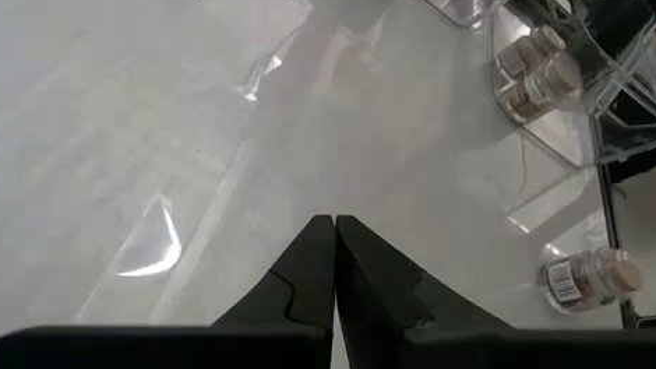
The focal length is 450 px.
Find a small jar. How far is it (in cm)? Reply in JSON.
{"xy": [592, 278], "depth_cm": 33.2}
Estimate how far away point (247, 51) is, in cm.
31.9
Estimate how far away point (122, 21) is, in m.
0.28
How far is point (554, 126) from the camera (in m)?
0.51
